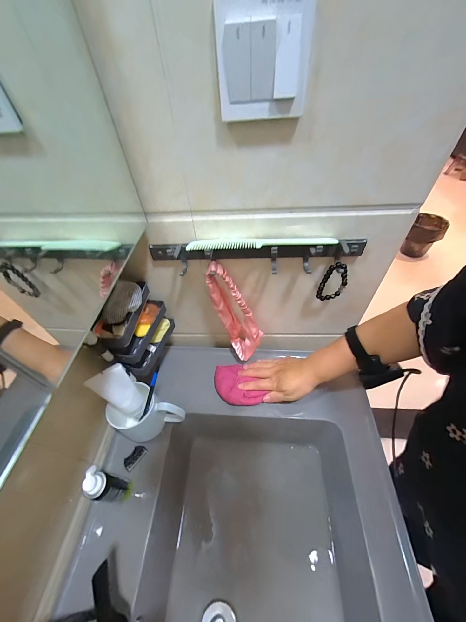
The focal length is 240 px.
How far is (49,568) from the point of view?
13.92 inches

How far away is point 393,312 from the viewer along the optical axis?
0.380 metres

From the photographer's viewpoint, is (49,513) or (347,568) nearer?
(49,513)

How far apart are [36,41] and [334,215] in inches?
14.46

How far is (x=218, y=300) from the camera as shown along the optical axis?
1.466 feet

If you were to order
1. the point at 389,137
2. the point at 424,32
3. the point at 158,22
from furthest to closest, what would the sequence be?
1. the point at 389,137
2. the point at 158,22
3. the point at 424,32

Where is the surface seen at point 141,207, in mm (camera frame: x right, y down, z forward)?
(-131, -147, 349)

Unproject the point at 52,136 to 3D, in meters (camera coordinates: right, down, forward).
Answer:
(-0.218, -0.210, 0.294)

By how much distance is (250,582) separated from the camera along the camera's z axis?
0.501m

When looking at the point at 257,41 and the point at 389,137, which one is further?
the point at 389,137

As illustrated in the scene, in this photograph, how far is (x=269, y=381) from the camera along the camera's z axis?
488 millimetres

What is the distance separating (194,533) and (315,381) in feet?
1.451

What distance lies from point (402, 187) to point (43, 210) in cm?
51.0

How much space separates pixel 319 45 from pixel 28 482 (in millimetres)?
669

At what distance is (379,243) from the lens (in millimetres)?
368

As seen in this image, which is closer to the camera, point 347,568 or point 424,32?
point 424,32

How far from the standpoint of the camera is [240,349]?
0.540m

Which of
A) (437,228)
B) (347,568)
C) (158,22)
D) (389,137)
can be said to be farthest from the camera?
(437,228)

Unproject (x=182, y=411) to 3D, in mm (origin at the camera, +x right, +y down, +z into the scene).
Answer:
(-91, 181, 440)

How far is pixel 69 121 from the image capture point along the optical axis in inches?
11.11

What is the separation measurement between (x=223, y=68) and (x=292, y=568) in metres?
0.847

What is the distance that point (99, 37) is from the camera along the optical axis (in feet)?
0.736

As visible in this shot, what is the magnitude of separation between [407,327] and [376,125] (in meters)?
0.263
